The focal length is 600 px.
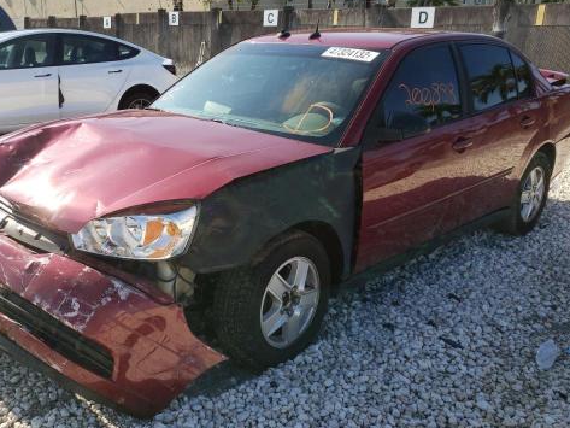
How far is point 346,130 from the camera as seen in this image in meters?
3.16

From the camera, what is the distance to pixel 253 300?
268 centimetres

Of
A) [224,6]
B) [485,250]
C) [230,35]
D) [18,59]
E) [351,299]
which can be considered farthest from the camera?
[224,6]

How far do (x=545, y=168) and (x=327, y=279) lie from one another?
10.1ft

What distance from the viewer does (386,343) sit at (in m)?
3.37

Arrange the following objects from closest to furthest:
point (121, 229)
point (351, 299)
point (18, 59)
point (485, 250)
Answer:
point (121, 229) → point (351, 299) → point (485, 250) → point (18, 59)

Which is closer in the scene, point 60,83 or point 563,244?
point 563,244

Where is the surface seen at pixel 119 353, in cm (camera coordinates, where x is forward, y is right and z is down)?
(228, -64, 54)

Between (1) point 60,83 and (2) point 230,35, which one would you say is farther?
(2) point 230,35

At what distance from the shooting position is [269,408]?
271cm

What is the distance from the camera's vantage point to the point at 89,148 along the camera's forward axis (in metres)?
2.93

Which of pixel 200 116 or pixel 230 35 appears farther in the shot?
pixel 230 35

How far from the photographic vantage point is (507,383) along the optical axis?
309 centimetres

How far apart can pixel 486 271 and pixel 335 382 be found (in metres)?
1.98

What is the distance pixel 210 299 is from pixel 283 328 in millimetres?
490

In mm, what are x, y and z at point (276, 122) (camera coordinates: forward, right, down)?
(3311, -48, -503)

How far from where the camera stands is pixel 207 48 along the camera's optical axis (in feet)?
55.1

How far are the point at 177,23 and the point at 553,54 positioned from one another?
10.3 metres

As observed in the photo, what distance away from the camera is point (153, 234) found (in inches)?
94.6

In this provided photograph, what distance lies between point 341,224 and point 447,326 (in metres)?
1.06

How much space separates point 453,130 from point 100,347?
2555 millimetres

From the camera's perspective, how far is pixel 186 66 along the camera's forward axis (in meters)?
17.7

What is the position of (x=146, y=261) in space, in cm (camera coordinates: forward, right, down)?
(240, -56, 19)
